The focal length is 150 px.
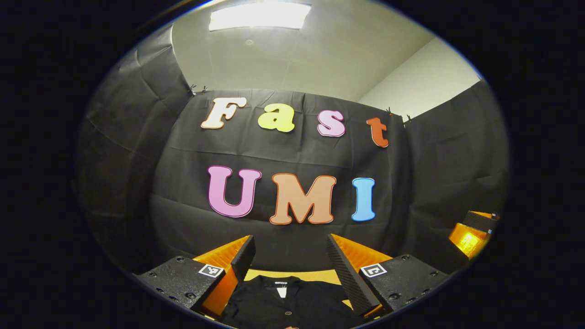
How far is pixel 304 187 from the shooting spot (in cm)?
70.0

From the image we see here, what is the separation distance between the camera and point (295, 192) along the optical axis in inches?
27.11

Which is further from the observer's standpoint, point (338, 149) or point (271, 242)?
point (338, 149)

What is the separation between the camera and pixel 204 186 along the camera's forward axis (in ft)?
2.207

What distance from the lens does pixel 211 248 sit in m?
0.542

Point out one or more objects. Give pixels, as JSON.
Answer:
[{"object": "black cloth garment", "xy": [292, 306]}, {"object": "small white neck tag", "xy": [282, 289]}]

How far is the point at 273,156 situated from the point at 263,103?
0.433 m

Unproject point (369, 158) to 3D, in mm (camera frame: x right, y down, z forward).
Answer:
(448, -48, 763)

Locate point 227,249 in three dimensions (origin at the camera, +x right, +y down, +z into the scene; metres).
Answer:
(-0.058, 0.084, 0.099)

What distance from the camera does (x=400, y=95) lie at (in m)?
0.902

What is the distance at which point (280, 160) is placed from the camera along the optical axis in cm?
74.6

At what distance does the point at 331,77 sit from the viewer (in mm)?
1630

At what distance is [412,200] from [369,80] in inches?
72.18

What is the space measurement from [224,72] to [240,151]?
6.061ft

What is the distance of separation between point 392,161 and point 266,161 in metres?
0.749

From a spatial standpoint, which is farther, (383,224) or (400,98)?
(400,98)

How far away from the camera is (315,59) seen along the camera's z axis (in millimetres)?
1353

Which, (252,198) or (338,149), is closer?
(252,198)
